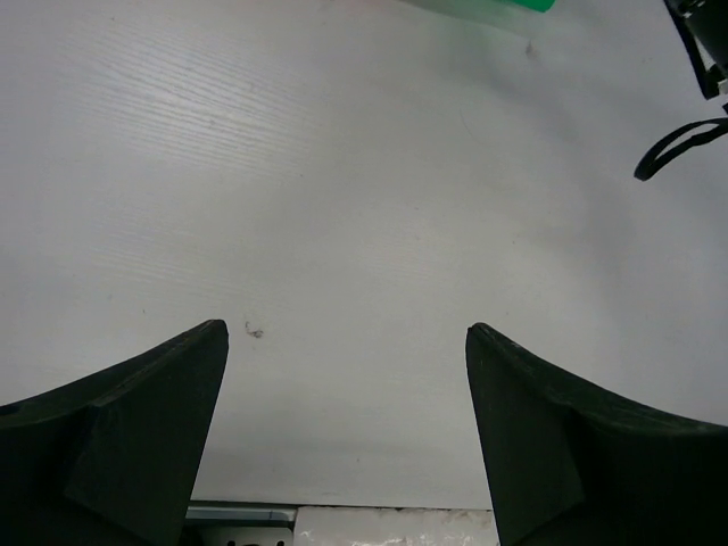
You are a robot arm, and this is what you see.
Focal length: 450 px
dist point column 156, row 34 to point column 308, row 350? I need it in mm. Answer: Best guess: 260 millimeters.
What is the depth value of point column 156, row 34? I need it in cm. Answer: The depth is 31.3 centimeters.
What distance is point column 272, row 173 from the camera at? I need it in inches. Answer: Roughly 13.6 inches from the viewpoint.
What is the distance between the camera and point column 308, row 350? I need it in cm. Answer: Close to 36.6 centimeters.
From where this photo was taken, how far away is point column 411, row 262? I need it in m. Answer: I'd estimate 0.387 meters.
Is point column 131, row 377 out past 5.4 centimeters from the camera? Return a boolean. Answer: True
